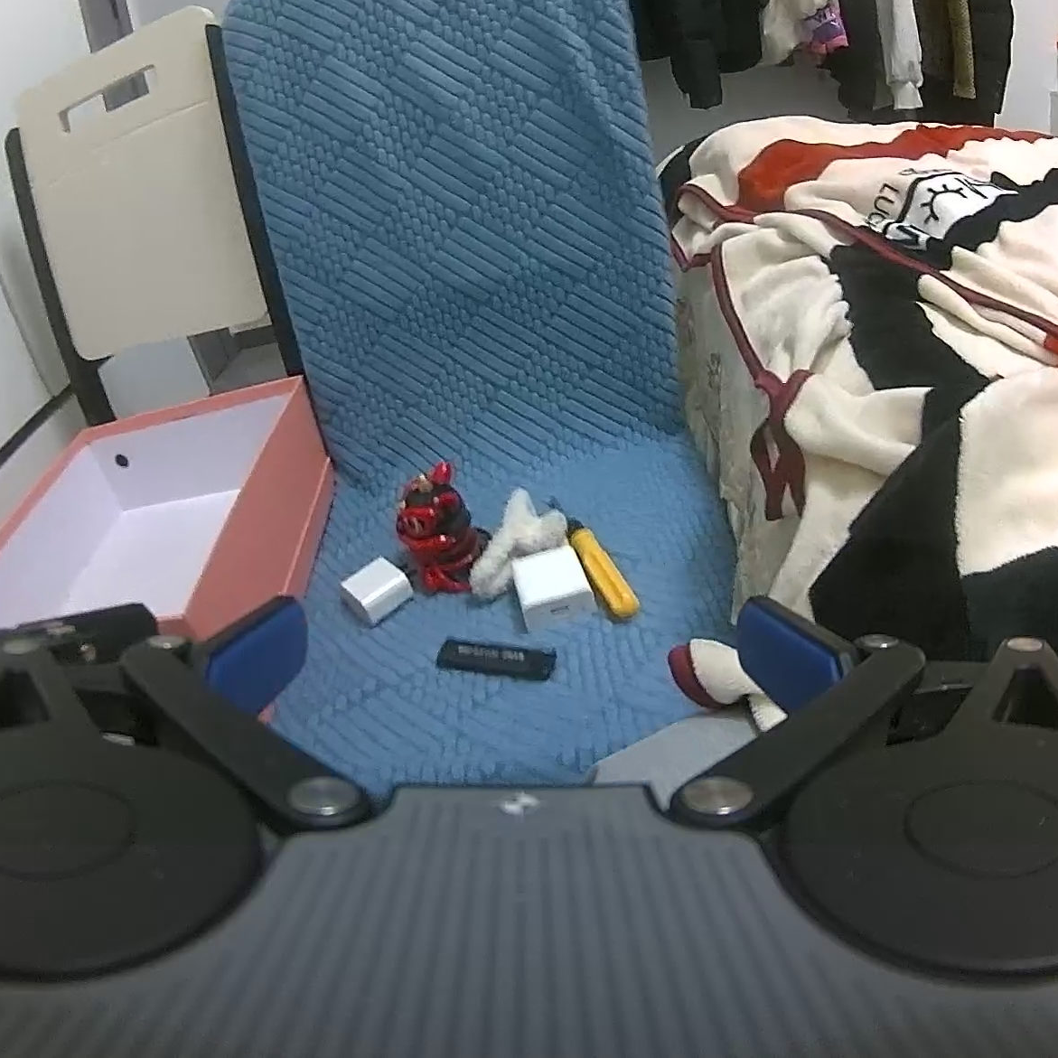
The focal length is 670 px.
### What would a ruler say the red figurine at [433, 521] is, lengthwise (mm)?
94 millimetres

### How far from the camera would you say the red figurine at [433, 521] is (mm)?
492 millimetres

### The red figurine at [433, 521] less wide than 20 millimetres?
no

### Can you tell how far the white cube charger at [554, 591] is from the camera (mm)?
464 millimetres

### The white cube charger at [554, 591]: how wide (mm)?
50 millimetres

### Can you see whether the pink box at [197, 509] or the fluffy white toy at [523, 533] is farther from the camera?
the pink box

